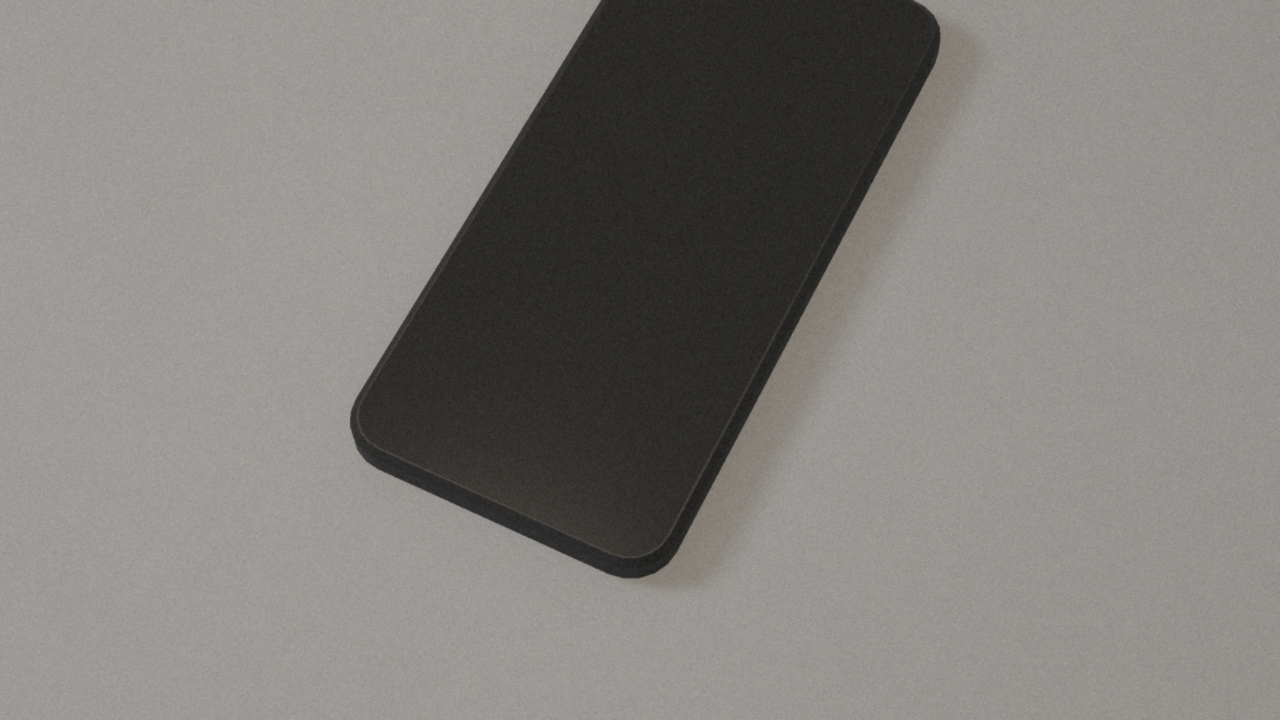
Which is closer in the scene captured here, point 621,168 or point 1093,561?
point 1093,561

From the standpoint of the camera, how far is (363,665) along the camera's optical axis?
446 millimetres

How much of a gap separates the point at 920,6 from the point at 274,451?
0.548ft

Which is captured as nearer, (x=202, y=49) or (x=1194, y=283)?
(x=1194, y=283)

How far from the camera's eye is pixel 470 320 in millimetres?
470

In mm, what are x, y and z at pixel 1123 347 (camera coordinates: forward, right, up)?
(474, 98, 3)

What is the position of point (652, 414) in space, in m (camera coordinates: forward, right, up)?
(0.460, 0.002, -0.011)

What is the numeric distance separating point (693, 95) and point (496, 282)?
60mm

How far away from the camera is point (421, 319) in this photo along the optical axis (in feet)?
1.54

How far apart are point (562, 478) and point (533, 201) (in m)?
0.06

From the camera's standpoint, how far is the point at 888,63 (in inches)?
19.57

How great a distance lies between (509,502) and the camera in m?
0.45

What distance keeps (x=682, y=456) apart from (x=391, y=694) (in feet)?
0.24

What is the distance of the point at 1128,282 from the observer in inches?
18.92

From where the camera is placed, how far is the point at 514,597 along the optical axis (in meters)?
0.45

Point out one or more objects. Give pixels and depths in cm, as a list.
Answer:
- phone (642, 266): 47.5 cm

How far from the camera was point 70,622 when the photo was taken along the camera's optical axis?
451 mm

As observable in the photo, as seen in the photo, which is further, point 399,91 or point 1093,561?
point 399,91
